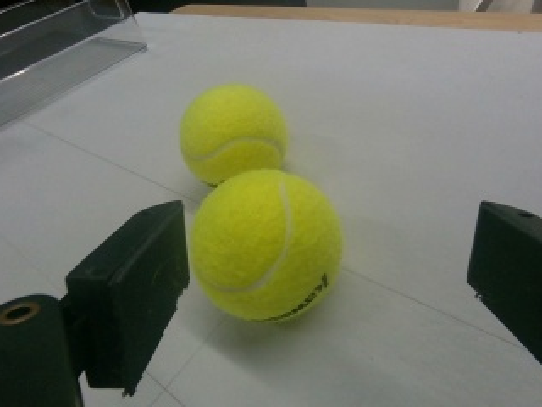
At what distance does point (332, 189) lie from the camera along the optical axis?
9.11 inches

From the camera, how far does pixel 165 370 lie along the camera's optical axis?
0.17m

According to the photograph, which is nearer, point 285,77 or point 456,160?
point 456,160

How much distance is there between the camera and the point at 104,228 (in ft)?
0.84

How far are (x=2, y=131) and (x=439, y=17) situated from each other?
0.51m

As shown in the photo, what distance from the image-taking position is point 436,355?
14.8 centimetres

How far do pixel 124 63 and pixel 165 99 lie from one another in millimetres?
146

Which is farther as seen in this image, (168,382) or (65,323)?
(168,382)

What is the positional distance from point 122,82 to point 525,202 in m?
0.42

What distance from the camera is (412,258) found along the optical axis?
0.18 meters

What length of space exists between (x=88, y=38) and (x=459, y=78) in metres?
0.41

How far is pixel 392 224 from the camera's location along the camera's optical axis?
0.659ft

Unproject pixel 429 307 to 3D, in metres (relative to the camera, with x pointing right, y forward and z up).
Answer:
(0.072, 0.163, -0.047)

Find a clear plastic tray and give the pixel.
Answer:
(29,73)

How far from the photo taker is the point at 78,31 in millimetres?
438

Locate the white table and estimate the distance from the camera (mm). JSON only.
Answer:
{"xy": [461, 111], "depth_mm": 257}

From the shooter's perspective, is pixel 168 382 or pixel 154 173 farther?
pixel 154 173

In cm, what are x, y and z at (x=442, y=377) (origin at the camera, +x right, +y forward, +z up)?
(6.8, 14.2, -6.9)

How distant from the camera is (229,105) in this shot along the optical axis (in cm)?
20.8
